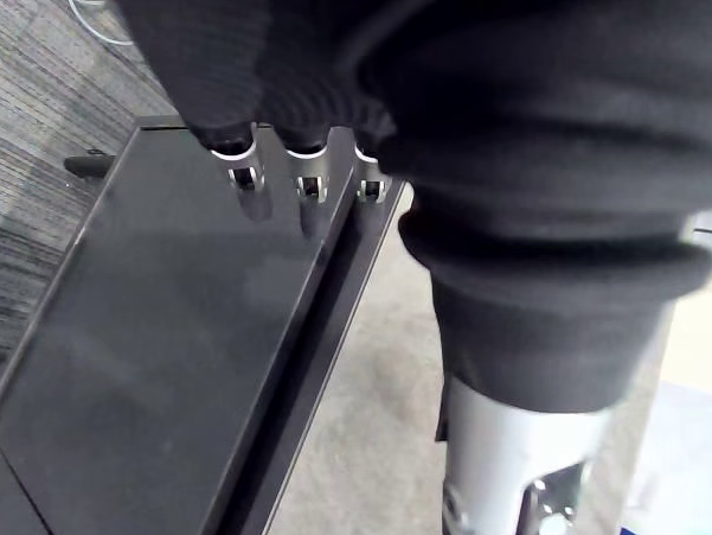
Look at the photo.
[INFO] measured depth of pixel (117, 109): 61.6 cm
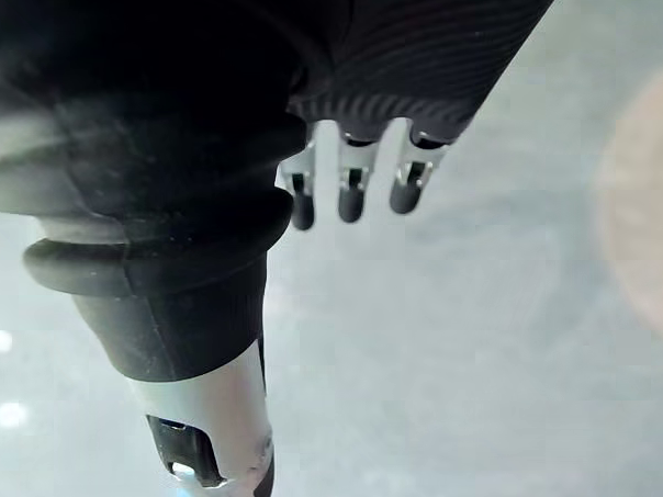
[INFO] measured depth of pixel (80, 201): 4.8 cm
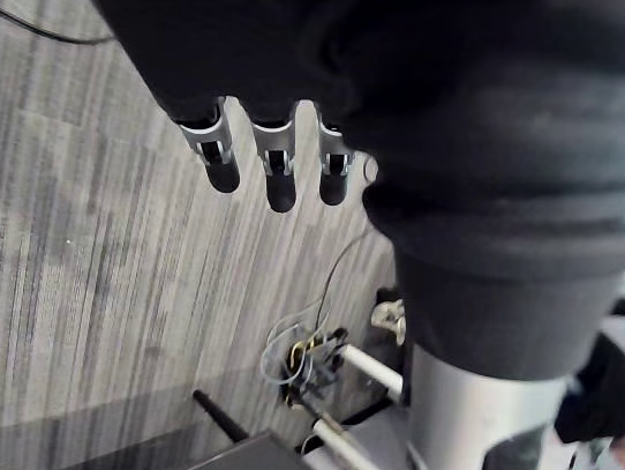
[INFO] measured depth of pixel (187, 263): 83.7 cm
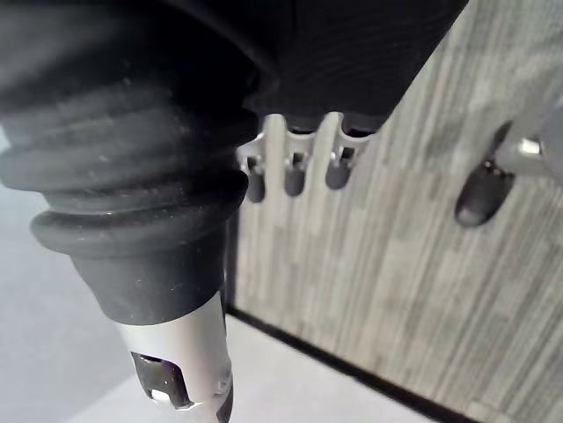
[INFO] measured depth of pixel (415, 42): 6.1 cm
